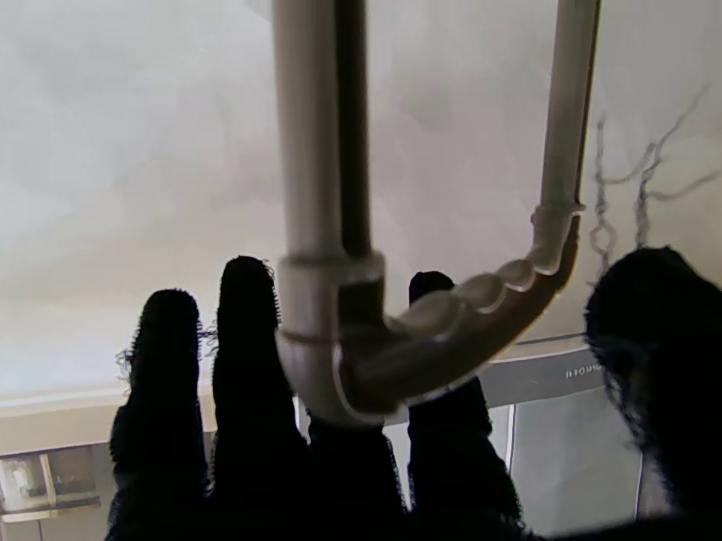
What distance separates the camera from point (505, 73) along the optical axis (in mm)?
342

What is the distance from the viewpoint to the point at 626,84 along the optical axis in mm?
390

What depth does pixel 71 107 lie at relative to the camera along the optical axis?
233 mm

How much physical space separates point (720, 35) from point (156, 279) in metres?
0.545

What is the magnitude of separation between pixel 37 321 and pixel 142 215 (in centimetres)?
9.7

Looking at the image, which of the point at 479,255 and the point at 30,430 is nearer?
the point at 30,430

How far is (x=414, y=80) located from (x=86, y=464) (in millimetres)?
372

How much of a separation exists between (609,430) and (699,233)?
0.219m

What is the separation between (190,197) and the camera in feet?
0.875

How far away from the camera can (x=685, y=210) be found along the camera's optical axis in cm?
43.8

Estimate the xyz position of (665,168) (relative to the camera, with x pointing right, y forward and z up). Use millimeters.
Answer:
(283, 419, 96)

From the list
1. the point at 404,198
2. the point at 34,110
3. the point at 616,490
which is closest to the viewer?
the point at 34,110

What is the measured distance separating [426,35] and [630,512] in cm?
53.9

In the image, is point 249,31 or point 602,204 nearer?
point 249,31

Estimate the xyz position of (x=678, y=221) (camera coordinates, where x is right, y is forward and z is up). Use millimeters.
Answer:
(307, 437, 48)

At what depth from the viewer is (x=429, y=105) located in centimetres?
32.6

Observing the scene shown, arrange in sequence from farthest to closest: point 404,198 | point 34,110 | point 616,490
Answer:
point 616,490 > point 404,198 > point 34,110

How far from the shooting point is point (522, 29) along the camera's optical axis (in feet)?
1.107

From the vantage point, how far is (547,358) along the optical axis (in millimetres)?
396

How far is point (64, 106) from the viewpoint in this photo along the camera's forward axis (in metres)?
0.232

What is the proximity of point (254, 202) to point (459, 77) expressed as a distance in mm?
188

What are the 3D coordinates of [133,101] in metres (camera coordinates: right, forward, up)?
(-0.144, 0.245, 0.107)
